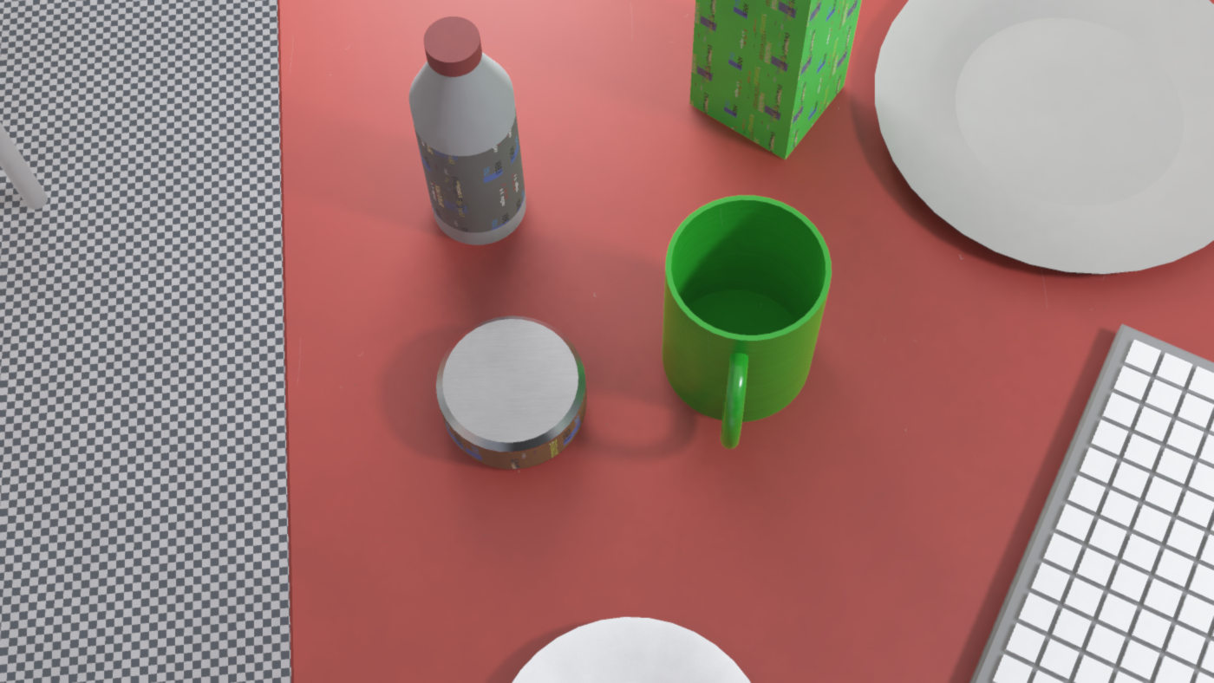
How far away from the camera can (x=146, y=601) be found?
1.77 metres

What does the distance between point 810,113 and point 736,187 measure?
65mm

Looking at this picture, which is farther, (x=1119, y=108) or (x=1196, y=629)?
(x=1119, y=108)

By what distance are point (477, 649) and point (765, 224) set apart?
283 millimetres

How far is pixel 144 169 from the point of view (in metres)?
2.02

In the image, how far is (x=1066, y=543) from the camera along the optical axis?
33.92 inches

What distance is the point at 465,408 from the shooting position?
88.2 cm

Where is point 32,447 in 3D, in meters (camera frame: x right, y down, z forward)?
(-0.676, 0.125, 1.850)

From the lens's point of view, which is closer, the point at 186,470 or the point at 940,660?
the point at 940,660

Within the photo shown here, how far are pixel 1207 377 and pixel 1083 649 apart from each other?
0.598ft

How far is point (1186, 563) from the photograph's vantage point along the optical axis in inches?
33.69

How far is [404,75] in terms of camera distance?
1025 millimetres

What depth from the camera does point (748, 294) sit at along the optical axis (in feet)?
3.10

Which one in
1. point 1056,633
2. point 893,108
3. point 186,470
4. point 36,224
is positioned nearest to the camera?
point 1056,633

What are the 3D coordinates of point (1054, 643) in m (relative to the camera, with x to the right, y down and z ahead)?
(0.238, 0.161, 0.837)

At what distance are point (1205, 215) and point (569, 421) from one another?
411 millimetres

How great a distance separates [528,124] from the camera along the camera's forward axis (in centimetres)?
100.7
